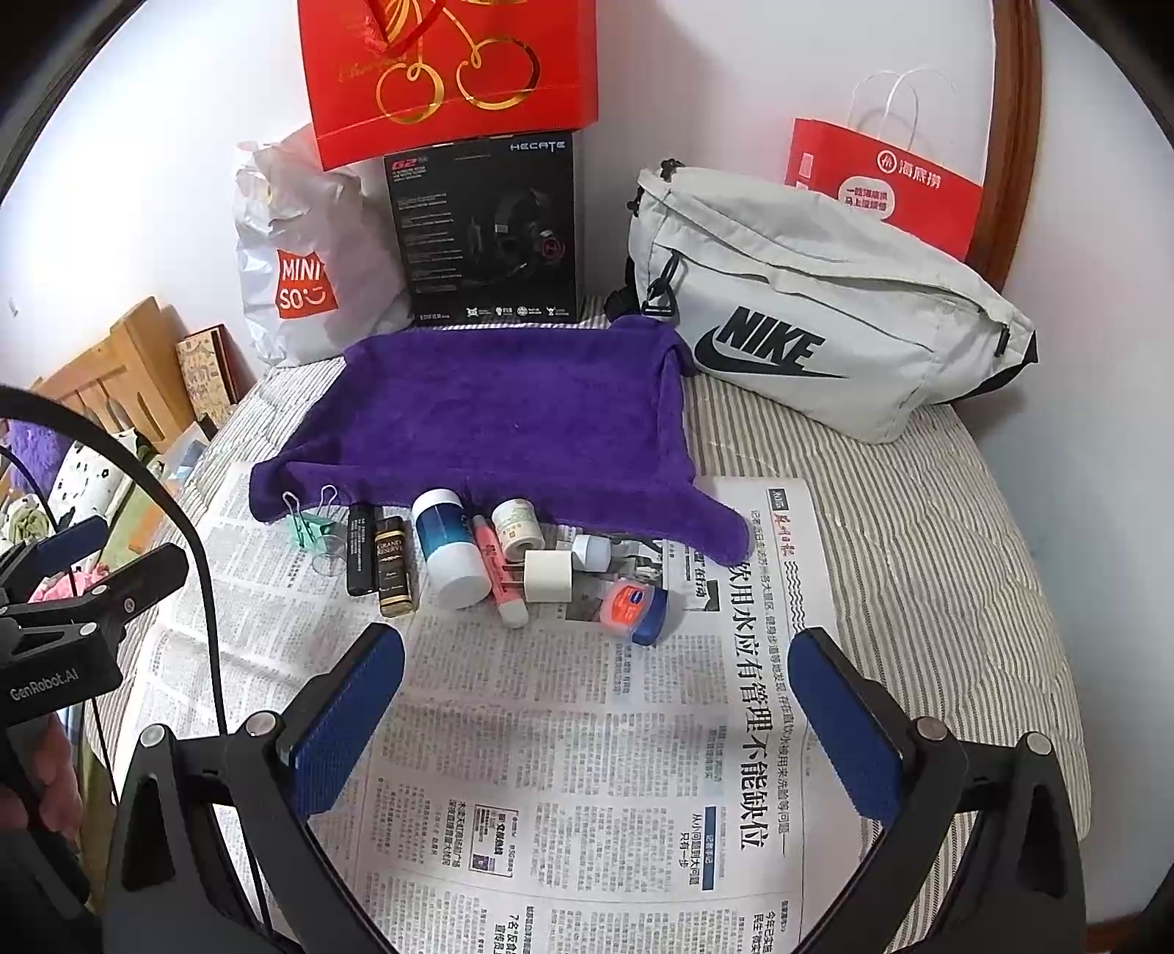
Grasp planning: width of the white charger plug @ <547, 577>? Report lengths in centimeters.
Roughly 2.8 centimeters
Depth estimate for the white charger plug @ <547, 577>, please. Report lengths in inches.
Roughly 10.3 inches
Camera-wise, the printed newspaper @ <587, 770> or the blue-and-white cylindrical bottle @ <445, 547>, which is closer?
The printed newspaper
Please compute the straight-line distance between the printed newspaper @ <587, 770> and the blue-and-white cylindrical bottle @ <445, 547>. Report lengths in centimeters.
Roughly 15.3 centimeters
